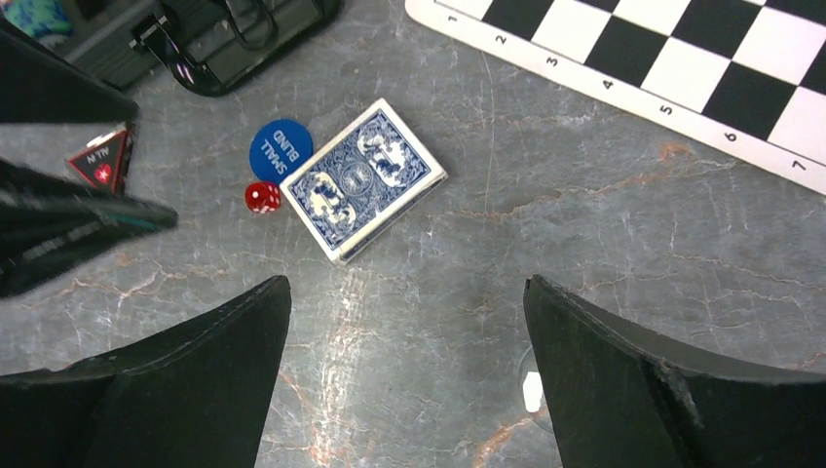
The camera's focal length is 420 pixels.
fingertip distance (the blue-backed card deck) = 13.0 cm
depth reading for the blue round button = 29.7 cm
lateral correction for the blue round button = left
